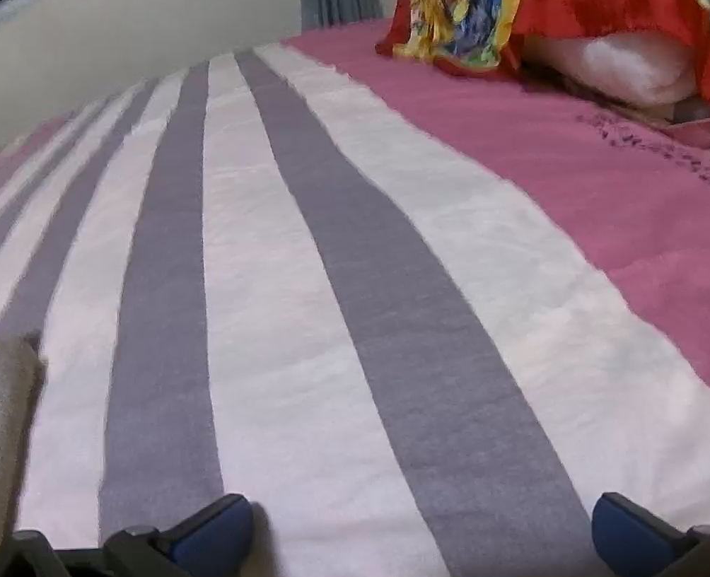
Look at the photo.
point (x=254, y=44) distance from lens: 1.779 meters
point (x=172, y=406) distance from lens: 0.177 meters
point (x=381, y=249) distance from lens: 0.234 meters
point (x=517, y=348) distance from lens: 0.170 meters
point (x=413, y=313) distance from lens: 0.193 meters
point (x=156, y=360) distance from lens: 0.200 meters
